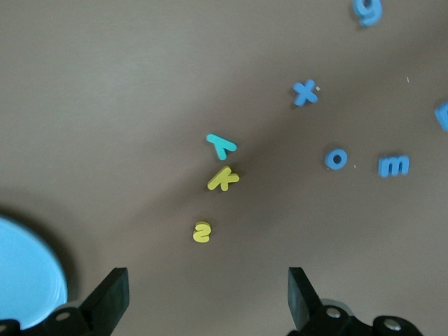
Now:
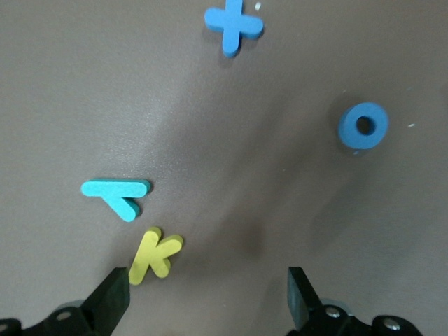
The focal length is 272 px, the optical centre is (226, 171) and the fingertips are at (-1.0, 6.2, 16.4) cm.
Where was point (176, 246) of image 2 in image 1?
[236, 178]
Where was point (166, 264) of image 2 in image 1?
[227, 185]
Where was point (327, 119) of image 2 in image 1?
[323, 150]
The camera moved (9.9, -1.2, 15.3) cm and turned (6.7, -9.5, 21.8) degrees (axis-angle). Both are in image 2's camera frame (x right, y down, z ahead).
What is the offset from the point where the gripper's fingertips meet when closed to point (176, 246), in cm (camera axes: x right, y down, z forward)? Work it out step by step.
Match in image 1: (236, 178)
Lens distortion: small
Corrected for the turn = (236, 178) rotated by (-6.7, 9.5, -21.8) degrees = (289, 197)
Parallax in x = 289 - 176 = 113 px
Pixels from centre = 289 - 226 = 63 px
Depth = (focal length · move right - pixels from centre · move ahead) / parallax = (272 · 9.9 - 63 · 15.3) / 113 = (2692.8 - 963.9) / 113 = 1728.9 / 113 = 15.3 cm
Right of the camera = (x - centre x) · depth / focal length = (176 - 226) · 15.3 / 272 = -2.8 cm
Down from the camera = (y - centre y) · depth / focal length = (246 - 171) · 15.3 / 272 = 4.2 cm
Offset = (right, down, depth) - fingertips = (-2.8, 4.2, 15.3) - (-1.0, 6.2, 16.4) = (-1.8, -2.0, -1.1) cm
Would the fingertips close on that exact spot? no
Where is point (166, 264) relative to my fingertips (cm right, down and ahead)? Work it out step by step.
Match in image 1: (227, 185)
Lens distortion: small
Corrected for the turn = (227, 185) rotated by (-6.7, 9.5, -21.8) degrees = (283, 207)
Parallax in x = 283 - 166 = 117 px
Pixels from centre = 283 - 226 = 57 px
Depth = (focal length · move right - pixels from centre · move ahead) / parallax = (272 · 9.9 - 57 · 15.3) / 117 = (2692.8 - 872.1) / 117 = 1820.7 / 117 = 15.6 cm
Right of the camera = (x - centre x) · depth / focal length = (166 - 226) · 15.6 / 272 = -3.4 cm
Down from the camera = (y - centre y) · depth / focal length = (264 - 171) · 15.6 / 272 = 5.3 cm
Offset = (right, down, depth) - fingertips = (-3.4, 5.3, 15.6) - (-1.0, 6.2, 16.4) = (-2.4, -0.9, -0.8) cm
Would the fingertips close on that exact spot? maybe
